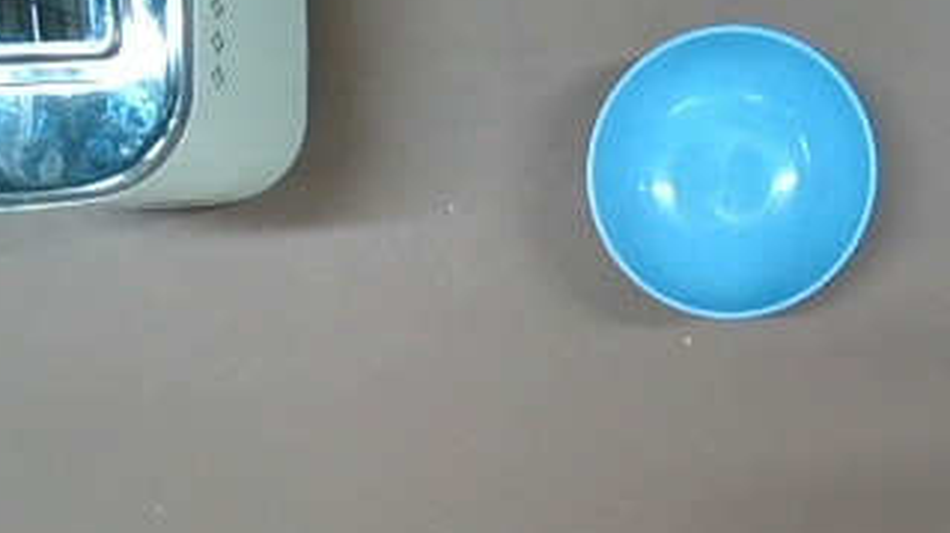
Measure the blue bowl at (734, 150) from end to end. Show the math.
Physical size ≈ 13.5 cm
Edge pixels: (731, 25), (731, 317)
Size in pixels = 317 - 25 = 292 px
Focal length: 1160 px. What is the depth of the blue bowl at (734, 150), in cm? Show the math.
Depth = focal length * physical size / size in pixels = 1160 * 13.5 / 292 = 53.6 cm
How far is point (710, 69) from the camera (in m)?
0.554
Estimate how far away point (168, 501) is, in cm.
61.9
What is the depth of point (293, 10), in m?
0.530
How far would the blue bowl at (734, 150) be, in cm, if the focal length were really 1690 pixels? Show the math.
Depth = focal length * physical size / size in pixels = 1690 * 13.5 / 292 = 78.1 cm
